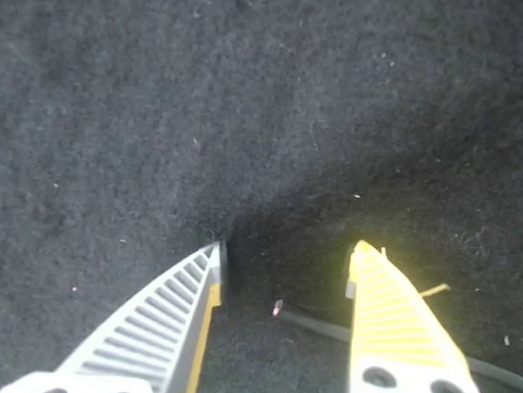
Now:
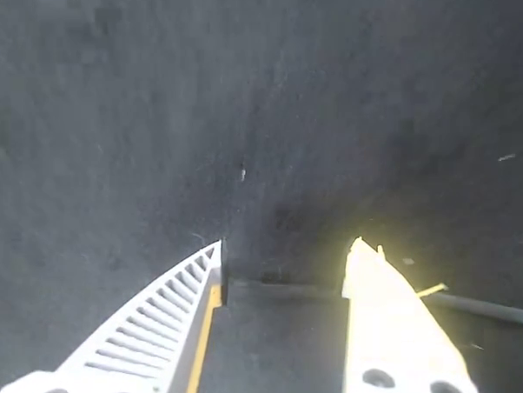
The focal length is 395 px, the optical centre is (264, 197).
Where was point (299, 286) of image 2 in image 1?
hidden
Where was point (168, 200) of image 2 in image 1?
[251, 192]
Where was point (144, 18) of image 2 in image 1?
out of view
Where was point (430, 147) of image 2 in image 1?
out of view
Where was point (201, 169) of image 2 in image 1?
[307, 165]
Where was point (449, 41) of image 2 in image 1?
out of view
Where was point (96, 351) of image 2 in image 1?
on the gripper
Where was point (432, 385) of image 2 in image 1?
on the gripper
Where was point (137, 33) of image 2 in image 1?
out of view
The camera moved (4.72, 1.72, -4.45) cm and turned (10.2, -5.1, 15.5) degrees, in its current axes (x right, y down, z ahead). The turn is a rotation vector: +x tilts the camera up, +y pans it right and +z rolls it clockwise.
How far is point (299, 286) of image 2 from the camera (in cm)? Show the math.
In image 1: hidden, so can't triangulate
Depth by eye ≈ 15.6 cm
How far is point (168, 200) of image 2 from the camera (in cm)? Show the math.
In image 1: (251, 192)
Lens distortion: small
Corrected for the turn = (251, 192) rotated by (-10.2, 5.1, -15.5) degrees = (295, 261)
Parallax in x = 295 - 168 = 127 px
Pixels from centre = 295 - 264 = 31 px
Depth = (focal length · move right - pixels from centre · move ahead) / parallax = (395 · 4.72 - 31 · (-4.45)) / 127 = (1864.4 - (-137.95)) / 127 = 2002.35 / 127 = 15.8 cm
